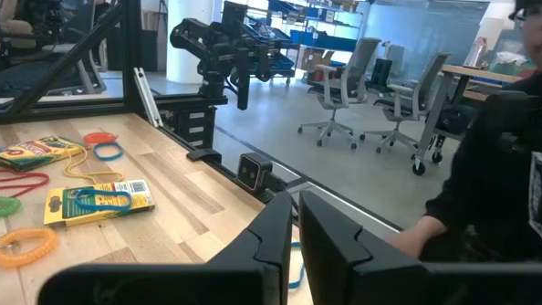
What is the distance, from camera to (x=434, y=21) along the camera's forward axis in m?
3.869

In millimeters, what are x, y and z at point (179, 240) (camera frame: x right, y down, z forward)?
(-105, 100, 336)

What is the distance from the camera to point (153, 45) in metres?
4.522

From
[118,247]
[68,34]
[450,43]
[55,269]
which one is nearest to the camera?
[55,269]

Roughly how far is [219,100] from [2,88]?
5.325ft

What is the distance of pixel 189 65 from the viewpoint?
12.702 feet

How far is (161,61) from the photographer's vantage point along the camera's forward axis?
460.2cm

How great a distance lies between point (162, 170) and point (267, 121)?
2.996 metres

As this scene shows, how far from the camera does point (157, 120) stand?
660 millimetres

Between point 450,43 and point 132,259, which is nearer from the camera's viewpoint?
point 132,259

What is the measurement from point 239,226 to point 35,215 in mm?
238

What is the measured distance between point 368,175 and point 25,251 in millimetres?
2459

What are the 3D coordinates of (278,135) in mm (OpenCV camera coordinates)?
(80, -176, 3087)

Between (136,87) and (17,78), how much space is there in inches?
62.11

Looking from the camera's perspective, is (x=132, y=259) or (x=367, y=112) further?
(x=367, y=112)

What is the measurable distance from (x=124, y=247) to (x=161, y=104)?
50.5 cm

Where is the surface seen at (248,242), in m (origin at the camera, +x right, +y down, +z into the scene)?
(-0.005, 0.020, 0.067)

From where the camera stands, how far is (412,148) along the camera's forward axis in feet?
9.858

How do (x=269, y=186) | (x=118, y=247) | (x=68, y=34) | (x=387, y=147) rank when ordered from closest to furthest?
(x=118, y=247) → (x=269, y=186) → (x=68, y=34) → (x=387, y=147)

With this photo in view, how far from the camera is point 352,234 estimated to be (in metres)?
0.071

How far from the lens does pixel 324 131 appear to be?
315.4 cm

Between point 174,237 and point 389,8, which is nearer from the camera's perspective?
point 174,237

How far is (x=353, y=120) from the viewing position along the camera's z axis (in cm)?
378.2
